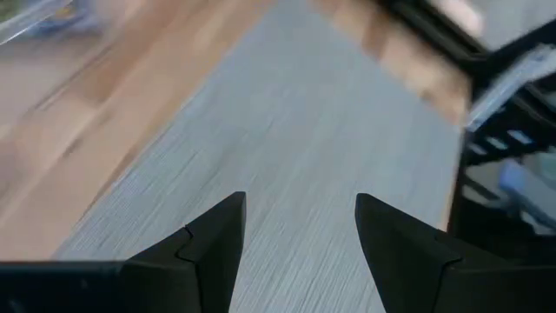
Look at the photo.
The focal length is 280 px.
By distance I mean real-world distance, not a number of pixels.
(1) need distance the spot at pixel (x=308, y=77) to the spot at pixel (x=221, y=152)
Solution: 16.1 cm
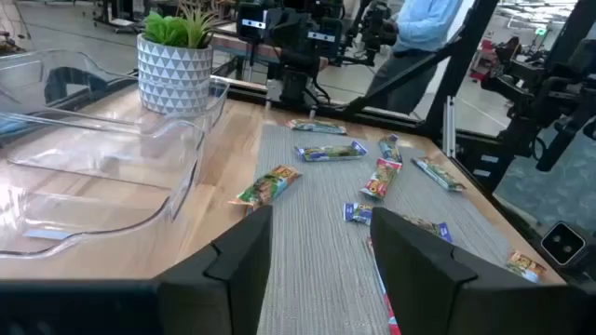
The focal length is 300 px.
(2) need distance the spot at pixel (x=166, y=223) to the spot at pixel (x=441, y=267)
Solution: 31.2 cm
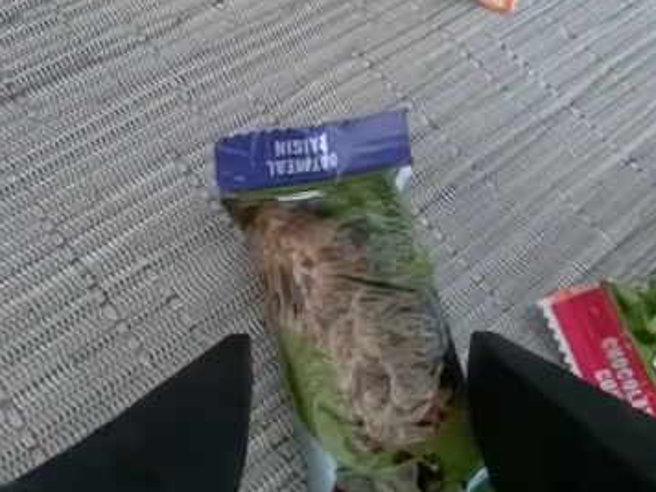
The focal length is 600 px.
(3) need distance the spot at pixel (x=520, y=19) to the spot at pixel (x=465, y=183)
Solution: 5.8 cm
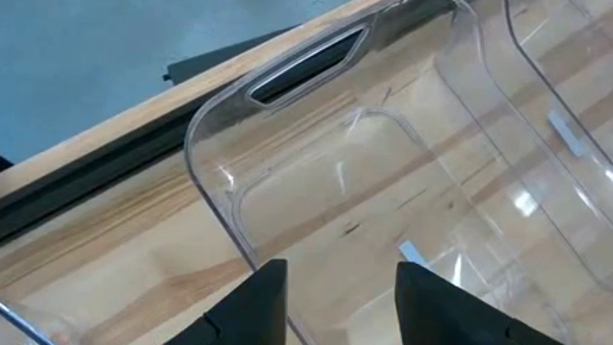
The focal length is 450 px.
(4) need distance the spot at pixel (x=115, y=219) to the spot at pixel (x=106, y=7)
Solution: 126.0 cm
